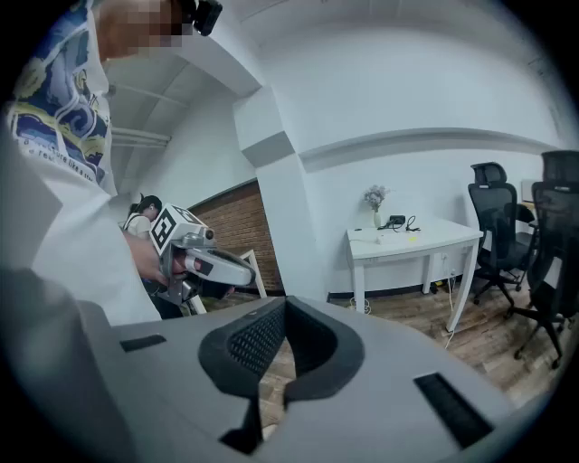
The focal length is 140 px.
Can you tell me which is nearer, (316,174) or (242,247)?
(316,174)

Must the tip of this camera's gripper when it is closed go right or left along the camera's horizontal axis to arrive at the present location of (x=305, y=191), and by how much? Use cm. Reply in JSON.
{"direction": "right", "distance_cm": 13.3}

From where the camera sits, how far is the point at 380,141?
0.945 meters

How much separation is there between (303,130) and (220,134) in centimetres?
102.7

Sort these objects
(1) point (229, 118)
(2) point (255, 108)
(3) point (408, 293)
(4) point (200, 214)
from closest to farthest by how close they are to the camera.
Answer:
(2) point (255, 108)
(3) point (408, 293)
(1) point (229, 118)
(4) point (200, 214)

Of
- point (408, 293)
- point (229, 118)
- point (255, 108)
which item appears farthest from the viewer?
point (229, 118)

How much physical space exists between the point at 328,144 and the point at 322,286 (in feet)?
4.108

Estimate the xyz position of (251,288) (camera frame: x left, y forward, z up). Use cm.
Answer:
(53.9, 182.1, -84.0)

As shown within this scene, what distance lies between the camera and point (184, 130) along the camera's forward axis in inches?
59.88

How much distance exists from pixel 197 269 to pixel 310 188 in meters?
1.180

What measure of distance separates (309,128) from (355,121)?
0.372m

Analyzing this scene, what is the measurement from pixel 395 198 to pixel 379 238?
60.6 centimetres

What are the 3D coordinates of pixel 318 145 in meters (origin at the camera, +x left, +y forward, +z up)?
(-0.236, 0.992, 0.681)

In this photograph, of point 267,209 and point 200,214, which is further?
point 200,214

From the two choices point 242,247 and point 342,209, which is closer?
point 342,209

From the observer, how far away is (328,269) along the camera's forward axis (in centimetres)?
135.2

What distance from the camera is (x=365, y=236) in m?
0.887

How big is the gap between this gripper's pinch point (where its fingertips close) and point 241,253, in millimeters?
1350

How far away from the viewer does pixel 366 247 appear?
69.7 cm

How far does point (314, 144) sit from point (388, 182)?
0.716 m

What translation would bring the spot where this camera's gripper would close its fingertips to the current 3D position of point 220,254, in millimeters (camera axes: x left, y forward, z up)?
(115, 117, 8)

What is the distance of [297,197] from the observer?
1.117m

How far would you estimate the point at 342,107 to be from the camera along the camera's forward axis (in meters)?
0.851

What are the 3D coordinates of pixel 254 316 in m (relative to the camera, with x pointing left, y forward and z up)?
(0.022, 0.077, -0.055)

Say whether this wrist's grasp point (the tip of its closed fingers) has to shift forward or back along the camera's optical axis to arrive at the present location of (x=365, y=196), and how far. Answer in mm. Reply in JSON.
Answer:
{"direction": "forward", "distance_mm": 850}

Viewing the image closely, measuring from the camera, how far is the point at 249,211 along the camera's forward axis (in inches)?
60.96

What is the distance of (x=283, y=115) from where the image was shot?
2.995 ft
